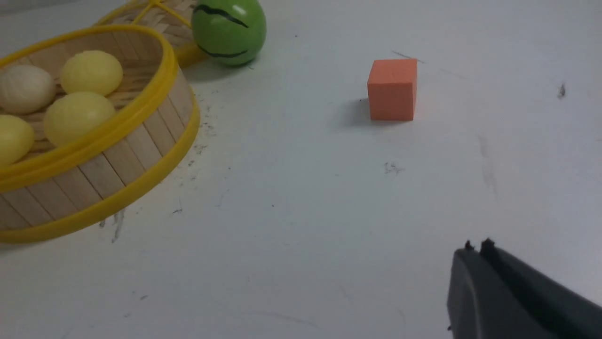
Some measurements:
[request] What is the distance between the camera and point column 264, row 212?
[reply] Approx. 0.300 m.
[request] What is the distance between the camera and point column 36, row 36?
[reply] Approx. 0.644 m.
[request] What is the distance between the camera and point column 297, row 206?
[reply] Approx. 0.297 m.
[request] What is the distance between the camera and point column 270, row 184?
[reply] Approx. 0.318 m.
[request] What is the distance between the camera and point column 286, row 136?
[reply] Approx. 0.355 m.
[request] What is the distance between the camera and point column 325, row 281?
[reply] Approx. 0.251 m.
